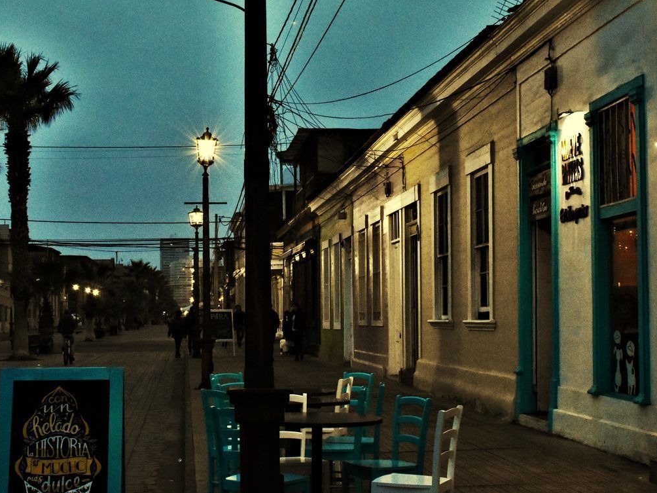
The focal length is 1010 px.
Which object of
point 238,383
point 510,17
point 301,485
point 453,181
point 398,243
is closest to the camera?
point 301,485

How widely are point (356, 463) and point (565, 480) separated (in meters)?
2.72

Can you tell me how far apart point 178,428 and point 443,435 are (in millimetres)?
9248

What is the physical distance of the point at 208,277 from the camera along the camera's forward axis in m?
27.1

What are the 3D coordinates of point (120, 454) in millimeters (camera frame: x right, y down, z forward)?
(-1422, 1425, 6902)

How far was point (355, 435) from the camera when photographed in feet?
25.7

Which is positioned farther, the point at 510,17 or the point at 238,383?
the point at 510,17

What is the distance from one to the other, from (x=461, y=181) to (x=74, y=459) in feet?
35.3

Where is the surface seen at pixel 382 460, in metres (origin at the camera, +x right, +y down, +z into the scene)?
(0.40, 1.58, 7.41)

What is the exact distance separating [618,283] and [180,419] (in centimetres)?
769

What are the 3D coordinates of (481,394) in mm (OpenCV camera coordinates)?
(2301, 2227, 15129)

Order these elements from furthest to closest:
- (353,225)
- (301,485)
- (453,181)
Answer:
(353,225) → (453,181) → (301,485)

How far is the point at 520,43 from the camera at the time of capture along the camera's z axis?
13524 mm

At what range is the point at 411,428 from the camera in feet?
43.7

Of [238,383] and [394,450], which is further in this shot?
[238,383]

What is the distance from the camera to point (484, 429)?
13.0 m

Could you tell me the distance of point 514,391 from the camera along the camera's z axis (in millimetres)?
13599

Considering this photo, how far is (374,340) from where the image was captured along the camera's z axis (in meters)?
24.3

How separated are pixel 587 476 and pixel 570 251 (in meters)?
3.52

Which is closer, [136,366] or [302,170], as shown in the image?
[136,366]

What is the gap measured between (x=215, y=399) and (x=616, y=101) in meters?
5.49

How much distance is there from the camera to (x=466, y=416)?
48.5 feet

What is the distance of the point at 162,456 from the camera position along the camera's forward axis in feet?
38.7
